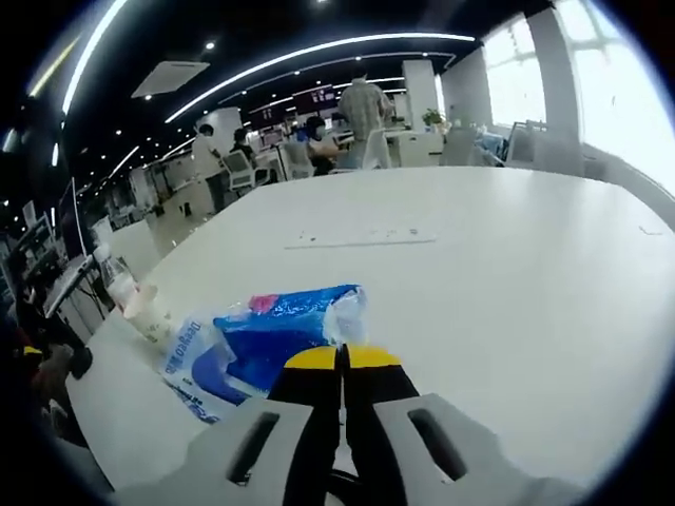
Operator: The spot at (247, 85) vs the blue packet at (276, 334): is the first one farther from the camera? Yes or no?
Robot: yes
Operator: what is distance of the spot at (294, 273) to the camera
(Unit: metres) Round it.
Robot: 0.4
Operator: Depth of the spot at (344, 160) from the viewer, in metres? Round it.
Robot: 2.3
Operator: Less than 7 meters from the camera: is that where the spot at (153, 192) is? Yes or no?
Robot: yes
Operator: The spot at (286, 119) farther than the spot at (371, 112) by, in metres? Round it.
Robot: 0.8
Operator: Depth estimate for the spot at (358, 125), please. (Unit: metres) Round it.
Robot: 2.3
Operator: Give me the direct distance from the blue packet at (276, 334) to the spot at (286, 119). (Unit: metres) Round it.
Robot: 3.7
